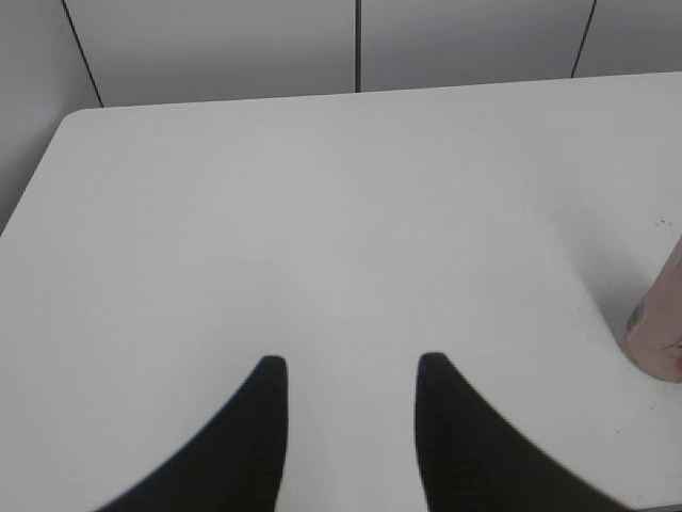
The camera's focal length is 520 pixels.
> Is point [128, 194] further back in the scene than point [31, 489]?
yes
> How far does point [539, 141] lie from the point of view of this shot (centimeters)? Roughly is fine. Tell me briefly.
Estimated at 44 cm.
> Estimate the camera's range to point [562, 420]. Give it in centimeters. Roughly is fine. Tell me briefly.
26 cm.
> Not the pixel distance, the real one: how far is point [380, 42] from point [123, 16] (centimeters)? Roughly is fine. Tell me briefly.
Somewhere around 25 cm.
> Depth of point [372, 257] from the viewer (centimeters)? Roughly is fine. Tell me briefly.
It's 34 cm away.
> Estimate how far from the lens point [380, 42] is. Give it in centimeters. Roughly is fine. Tell me briefly.
About 54 cm.
> What's the range from the camera to point [123, 16] (centimeters)? Roughly is fine. Tell me briefly.
The camera is 50 cm from point [123, 16].
> Give me the direct distance from point [562, 420] to point [31, 489]. Give it in centimeters. Roughly is fine. Tell me briefly.
approx 25 cm
